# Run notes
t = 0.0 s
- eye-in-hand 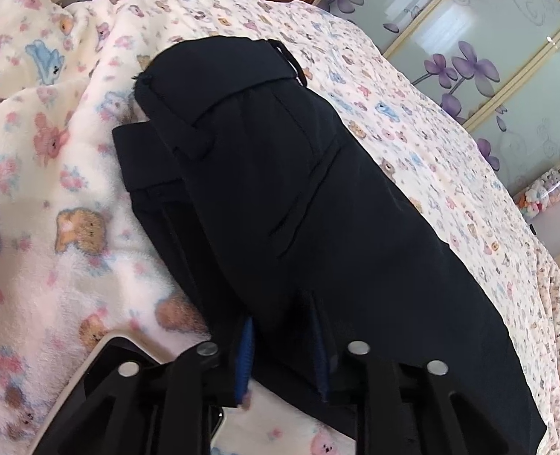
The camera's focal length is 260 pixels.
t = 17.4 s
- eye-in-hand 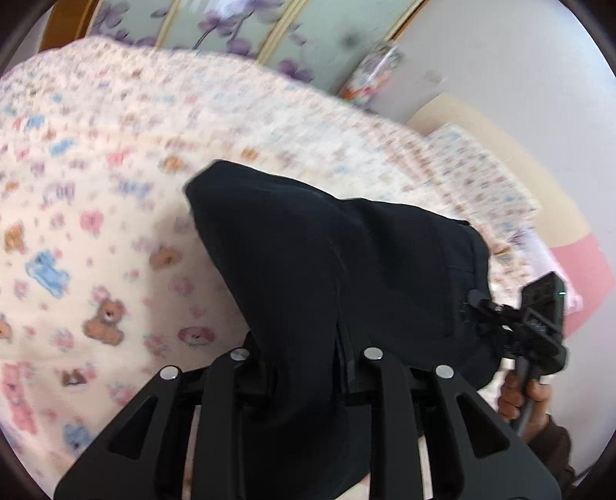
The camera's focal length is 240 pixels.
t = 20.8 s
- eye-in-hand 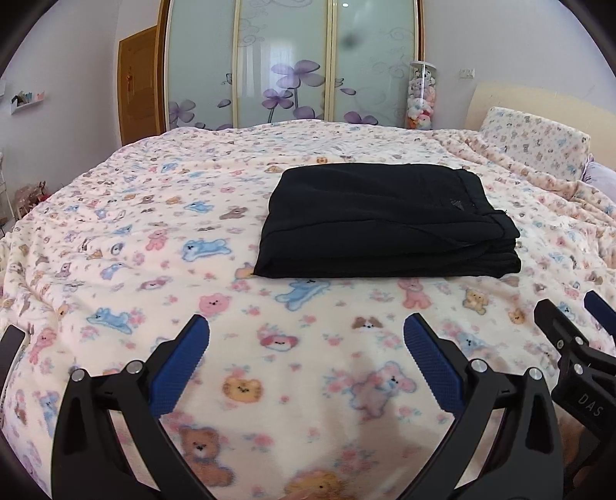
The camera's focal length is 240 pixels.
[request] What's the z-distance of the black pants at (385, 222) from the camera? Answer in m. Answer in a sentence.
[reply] Looking through the camera, the black pants at (385, 222) are about 0.207 m away.
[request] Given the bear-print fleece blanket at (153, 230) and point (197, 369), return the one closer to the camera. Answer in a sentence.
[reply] Comparing the bear-print fleece blanket at (153, 230) and point (197, 369), the smaller distance from the camera belongs to point (197, 369).
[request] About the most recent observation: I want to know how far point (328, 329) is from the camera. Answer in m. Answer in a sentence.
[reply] Measured from the camera, point (328, 329) is 0.164 m away.
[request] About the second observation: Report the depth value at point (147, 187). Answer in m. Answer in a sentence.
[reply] The scene depth at point (147, 187) is 0.201 m.
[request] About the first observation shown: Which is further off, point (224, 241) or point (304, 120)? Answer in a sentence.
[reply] In terms of distance to the camera, between point (224, 241) and point (304, 120) the larger belongs to point (304, 120).
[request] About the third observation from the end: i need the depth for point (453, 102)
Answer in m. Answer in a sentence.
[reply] The distance between the lens and point (453, 102) is 1.549 m.
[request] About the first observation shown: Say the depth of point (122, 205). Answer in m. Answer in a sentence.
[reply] The z-distance from the camera to point (122, 205) is 0.132 m.
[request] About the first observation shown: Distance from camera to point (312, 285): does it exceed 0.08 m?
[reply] yes
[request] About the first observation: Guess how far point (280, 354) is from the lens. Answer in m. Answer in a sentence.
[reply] The scene depth at point (280, 354) is 0.119 m.
